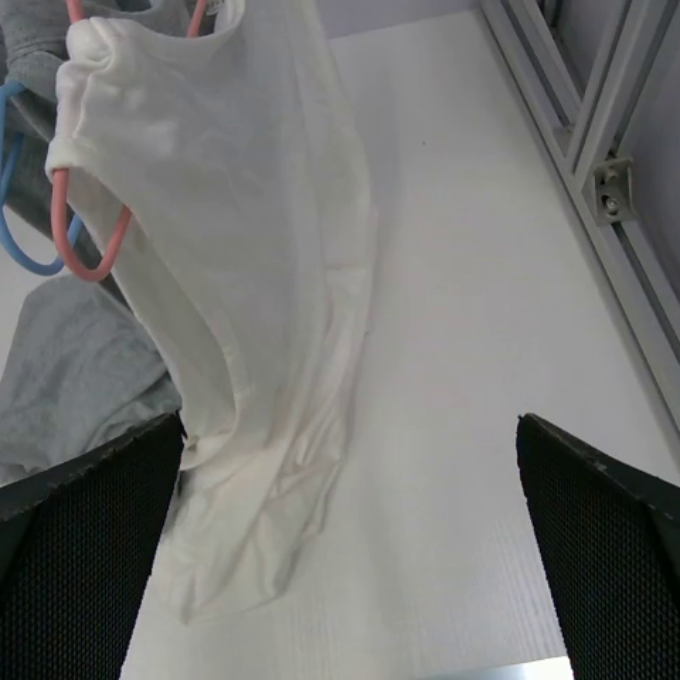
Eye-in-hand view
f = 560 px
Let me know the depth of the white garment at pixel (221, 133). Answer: Looks like 0.281 metres.
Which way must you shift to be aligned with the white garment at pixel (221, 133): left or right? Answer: I'm going with left.
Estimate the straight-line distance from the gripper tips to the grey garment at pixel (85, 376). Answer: Roughly 0.425 metres.
